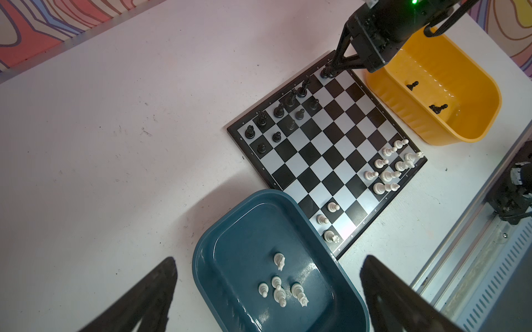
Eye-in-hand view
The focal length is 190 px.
(1) Along the gripper's pointing direction, how far is the fingertip plane from the board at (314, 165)? (Unit: cm) Leave out the unit.
Solution: 23.8
(2) How far do the fingertips need to slide left or right to match up with the board? (Unit: cm) Leave out the unit. Use signs: + is right.
Solution: 9.1
(3) What forward distance along the gripper's pointing direction separates the fingertips from the tiny black plastic chessman at (250, 132)? (Unit: cm) Leave out the unit.
Solution: 24.1
(4) How far apart sideways are the gripper tips and the tiny black plastic chessman at (250, 132), and in what direction? (Unit: cm) Leave out the unit. Use signs: + is right.
Solution: -2.4
